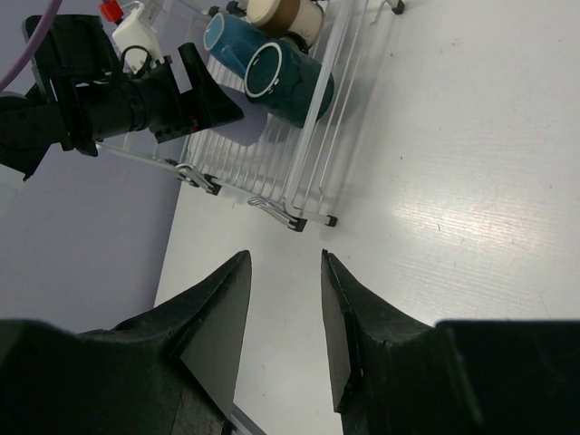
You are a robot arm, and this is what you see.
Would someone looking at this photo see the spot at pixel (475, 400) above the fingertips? No.
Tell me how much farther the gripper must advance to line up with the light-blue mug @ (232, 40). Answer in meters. 0.42 meters.
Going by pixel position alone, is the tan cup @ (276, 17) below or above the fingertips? Above.
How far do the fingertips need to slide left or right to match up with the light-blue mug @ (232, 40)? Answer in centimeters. Left: 9 centimeters.
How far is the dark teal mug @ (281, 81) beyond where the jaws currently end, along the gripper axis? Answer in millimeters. 301 millimeters.
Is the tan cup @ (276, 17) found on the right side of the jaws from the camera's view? No.
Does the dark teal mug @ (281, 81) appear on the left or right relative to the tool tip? Left.
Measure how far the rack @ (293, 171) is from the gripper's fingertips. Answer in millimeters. 275 millimeters.
